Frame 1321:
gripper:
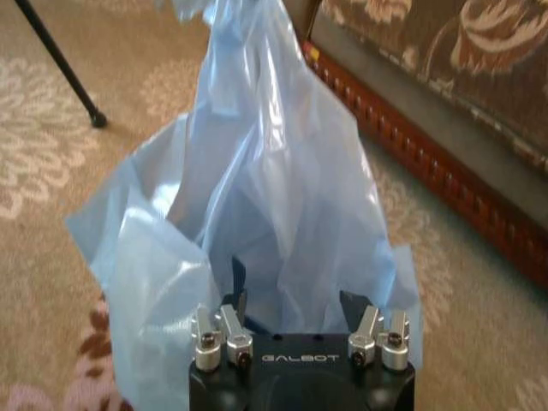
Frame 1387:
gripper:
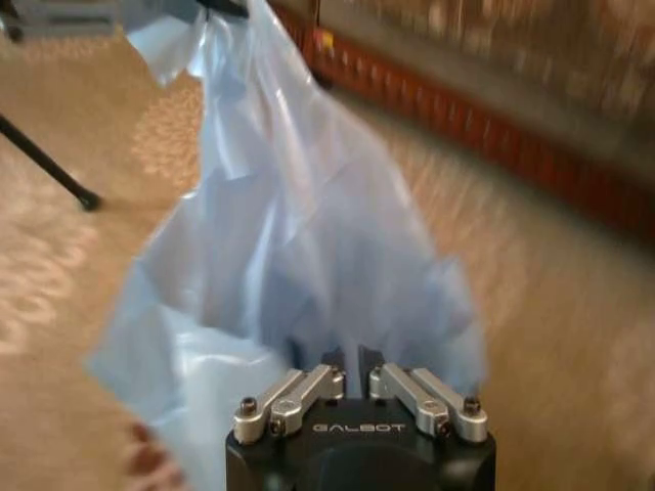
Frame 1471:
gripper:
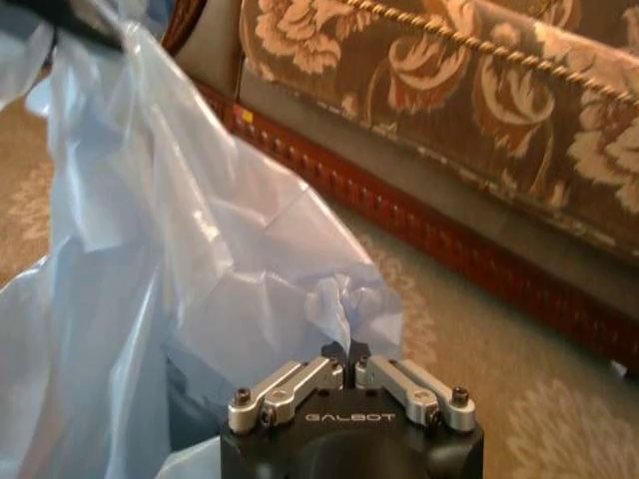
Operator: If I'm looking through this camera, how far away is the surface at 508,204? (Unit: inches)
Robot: 26.6
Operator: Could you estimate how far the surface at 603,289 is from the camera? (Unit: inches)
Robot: 26.6
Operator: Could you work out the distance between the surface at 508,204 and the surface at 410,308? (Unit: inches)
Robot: 10.5
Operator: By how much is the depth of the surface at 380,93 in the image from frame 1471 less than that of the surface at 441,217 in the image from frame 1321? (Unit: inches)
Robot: 7.4
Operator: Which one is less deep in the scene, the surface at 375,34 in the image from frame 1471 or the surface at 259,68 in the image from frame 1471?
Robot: surface at 375,34 in the image from frame 1471
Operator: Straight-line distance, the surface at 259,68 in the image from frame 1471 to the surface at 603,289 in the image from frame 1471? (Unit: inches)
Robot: 31.9
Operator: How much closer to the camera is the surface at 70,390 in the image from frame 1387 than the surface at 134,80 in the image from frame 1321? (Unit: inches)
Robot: 12.0
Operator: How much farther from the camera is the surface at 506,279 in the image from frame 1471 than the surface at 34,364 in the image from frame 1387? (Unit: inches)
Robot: 10.0
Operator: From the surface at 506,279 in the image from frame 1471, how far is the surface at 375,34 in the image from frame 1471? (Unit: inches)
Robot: 19.2
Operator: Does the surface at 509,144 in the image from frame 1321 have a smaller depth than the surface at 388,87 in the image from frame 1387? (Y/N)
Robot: Y
